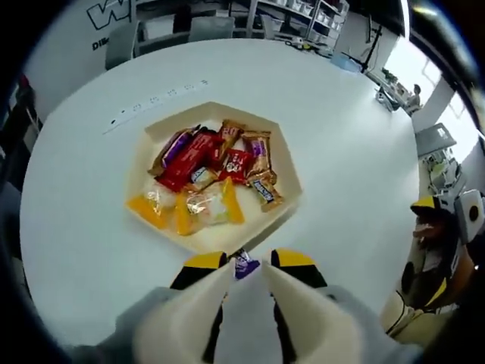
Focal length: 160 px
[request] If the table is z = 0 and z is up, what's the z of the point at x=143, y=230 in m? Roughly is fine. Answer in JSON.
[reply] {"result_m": 0.00}
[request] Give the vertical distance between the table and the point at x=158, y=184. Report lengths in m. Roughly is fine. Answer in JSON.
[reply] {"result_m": 0.03}
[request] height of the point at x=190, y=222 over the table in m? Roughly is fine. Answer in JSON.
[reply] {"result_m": 0.02}
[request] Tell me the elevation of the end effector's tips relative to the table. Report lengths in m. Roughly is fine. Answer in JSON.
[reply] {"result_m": 0.04}
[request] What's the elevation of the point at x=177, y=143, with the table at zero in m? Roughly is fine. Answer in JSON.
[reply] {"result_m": 0.03}
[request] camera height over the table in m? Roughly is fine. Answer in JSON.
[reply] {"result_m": 0.17}
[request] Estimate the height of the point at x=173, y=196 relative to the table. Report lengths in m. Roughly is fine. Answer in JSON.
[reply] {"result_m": 0.03}
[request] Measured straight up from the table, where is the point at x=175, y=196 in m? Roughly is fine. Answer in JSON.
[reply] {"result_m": 0.03}
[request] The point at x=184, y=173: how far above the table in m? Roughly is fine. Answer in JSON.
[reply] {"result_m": 0.03}
